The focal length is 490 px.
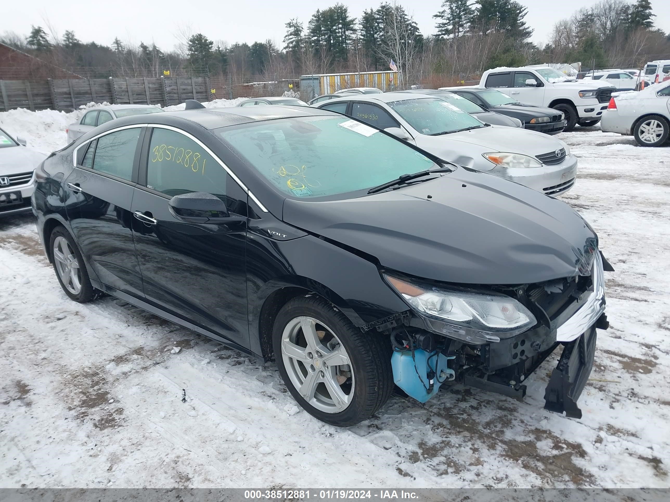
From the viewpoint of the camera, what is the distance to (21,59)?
37.2m

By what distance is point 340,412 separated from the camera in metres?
2.71

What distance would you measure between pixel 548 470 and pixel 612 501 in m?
0.28

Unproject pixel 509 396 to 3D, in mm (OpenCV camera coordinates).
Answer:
(872, 727, 2463)

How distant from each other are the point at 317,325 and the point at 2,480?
1809 mm

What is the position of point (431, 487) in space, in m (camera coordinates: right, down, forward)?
(0.46, 1.13, 2.35)

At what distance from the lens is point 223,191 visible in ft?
9.98

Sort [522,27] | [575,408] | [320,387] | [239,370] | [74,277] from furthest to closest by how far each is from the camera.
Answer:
[522,27]
[74,277]
[239,370]
[320,387]
[575,408]

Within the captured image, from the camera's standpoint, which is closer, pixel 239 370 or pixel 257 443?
pixel 257 443

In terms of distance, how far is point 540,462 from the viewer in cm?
246

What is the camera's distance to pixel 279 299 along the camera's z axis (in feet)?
9.44

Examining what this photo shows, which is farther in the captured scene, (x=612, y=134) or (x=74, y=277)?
(x=612, y=134)

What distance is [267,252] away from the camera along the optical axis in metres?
2.79

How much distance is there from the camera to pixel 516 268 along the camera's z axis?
2.36 m

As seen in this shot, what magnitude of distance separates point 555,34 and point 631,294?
178 feet

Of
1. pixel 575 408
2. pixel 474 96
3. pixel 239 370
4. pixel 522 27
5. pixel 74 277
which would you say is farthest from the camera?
pixel 522 27

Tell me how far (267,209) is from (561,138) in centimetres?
1368

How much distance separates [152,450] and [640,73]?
34379 mm

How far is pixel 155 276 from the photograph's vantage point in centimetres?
358

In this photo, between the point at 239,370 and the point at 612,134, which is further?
the point at 612,134

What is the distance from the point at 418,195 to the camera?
3.04 metres

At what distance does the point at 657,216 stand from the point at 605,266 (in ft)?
12.9

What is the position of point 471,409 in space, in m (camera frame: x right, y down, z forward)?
(0.80, 0.93, 2.90)
